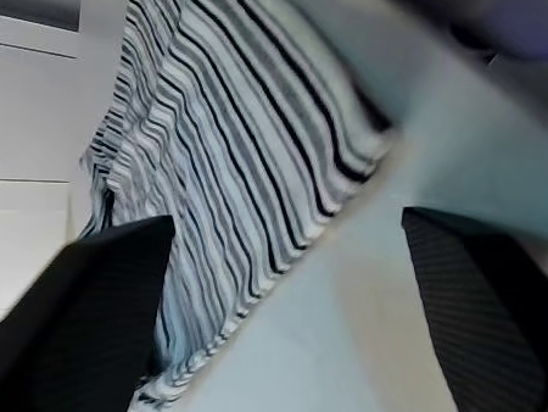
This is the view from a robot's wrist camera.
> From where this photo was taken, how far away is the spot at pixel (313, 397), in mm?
It's roughly 147 mm from the lens.
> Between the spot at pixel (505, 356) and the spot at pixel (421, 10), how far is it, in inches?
3.9 in or so.
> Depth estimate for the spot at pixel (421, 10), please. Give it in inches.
Roughly 4.4 in from the viewpoint.
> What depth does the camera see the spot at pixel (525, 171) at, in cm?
Estimated at 8.7 cm.
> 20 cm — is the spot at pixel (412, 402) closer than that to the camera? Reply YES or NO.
YES.
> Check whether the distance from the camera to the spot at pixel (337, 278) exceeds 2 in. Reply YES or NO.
YES.
